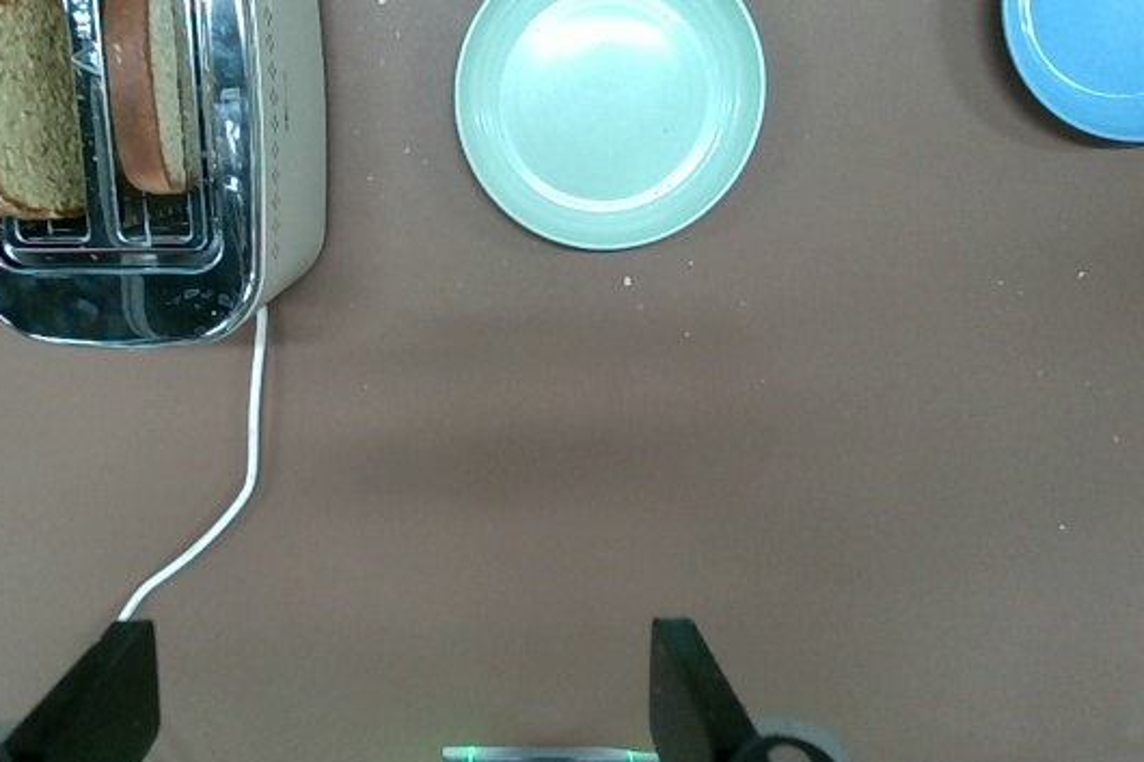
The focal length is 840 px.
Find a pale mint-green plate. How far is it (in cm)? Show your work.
Position in the image: (609, 100)
Opposite edges: (456, 91), (765, 91)
Size in pixels = 765 − 456 = 309 px
Actual size ≈ 19.8 cm
Depth = focal length × actual size / size in pixels = 840 × 19.8 / 309 = 53.8 cm
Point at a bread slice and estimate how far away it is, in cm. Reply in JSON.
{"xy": [1, 74], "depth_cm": 36.9}
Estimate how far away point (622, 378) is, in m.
0.604
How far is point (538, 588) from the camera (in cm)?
64.7
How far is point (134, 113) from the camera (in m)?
0.353
